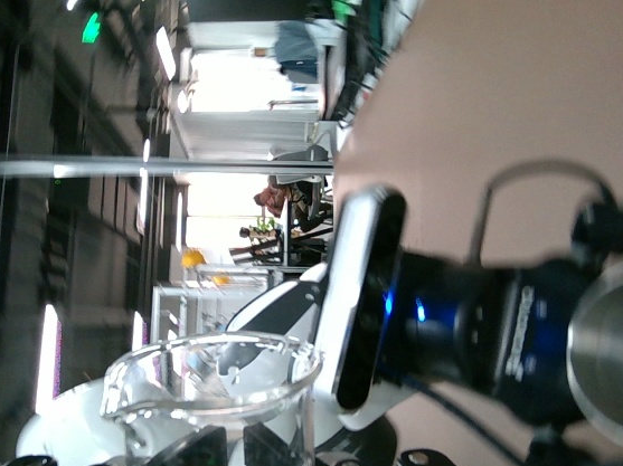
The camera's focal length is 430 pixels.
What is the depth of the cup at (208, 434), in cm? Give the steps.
Real size ≈ 4.8 cm
Edge pixels: (125, 434), (312, 434)
Size in the image = 312 − 125 = 187 px
Depth = focal length × real size / size in the image = 430 × 4.8 / 187 = 11.0 cm
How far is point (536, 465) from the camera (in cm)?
17.1
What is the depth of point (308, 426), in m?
0.116
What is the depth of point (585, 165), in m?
0.348
